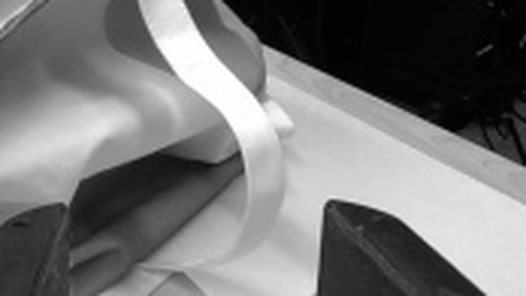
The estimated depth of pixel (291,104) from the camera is 20.8 in.
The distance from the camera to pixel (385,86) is 72.4 in.
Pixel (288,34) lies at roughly 66.2 in from the camera.
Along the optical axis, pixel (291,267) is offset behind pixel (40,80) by 3.4 in.
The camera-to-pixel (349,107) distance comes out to 21.4 in.
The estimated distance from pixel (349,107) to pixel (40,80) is 12.0 in.
